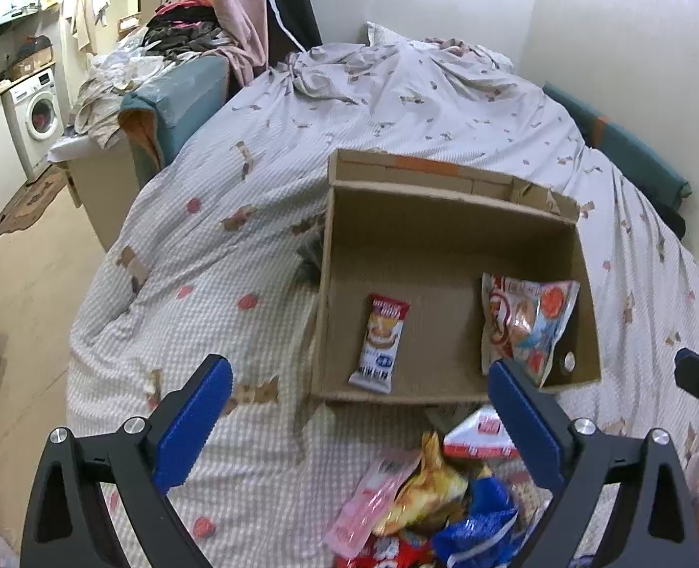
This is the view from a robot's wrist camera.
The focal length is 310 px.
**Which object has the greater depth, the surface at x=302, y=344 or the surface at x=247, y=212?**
the surface at x=247, y=212

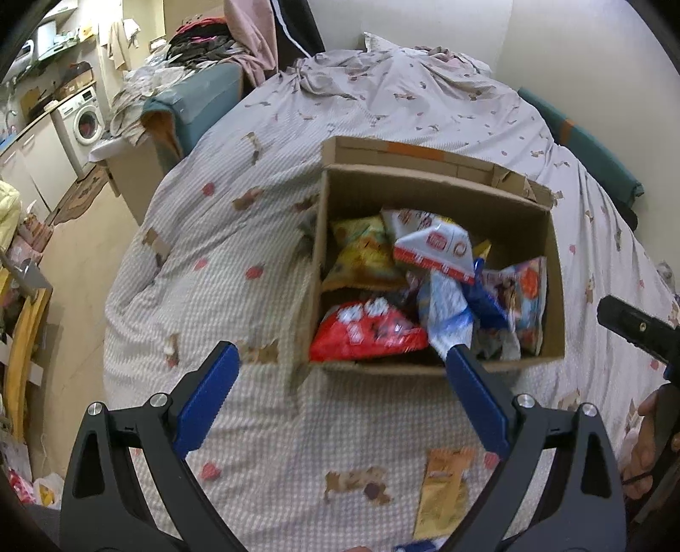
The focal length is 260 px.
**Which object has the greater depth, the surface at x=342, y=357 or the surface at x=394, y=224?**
the surface at x=394, y=224

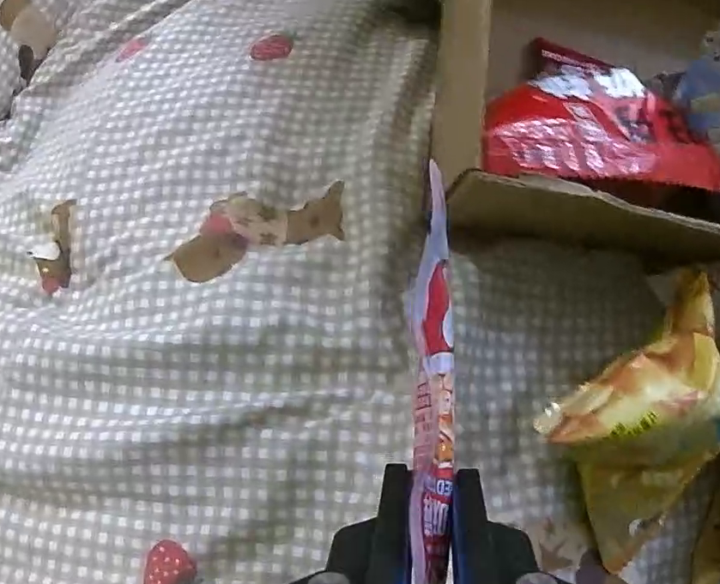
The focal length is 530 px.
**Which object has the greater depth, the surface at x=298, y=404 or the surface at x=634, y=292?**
the surface at x=634, y=292

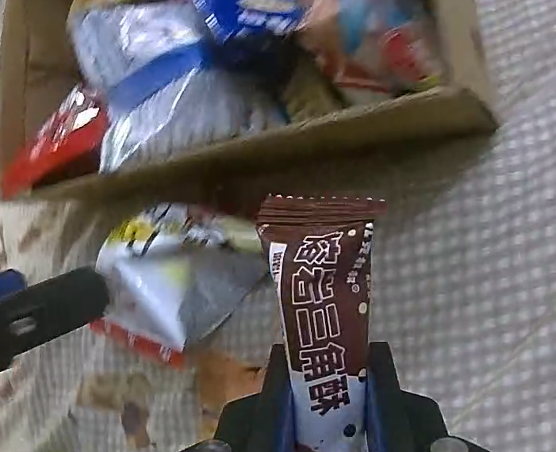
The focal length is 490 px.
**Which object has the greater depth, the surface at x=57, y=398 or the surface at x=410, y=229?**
the surface at x=57, y=398

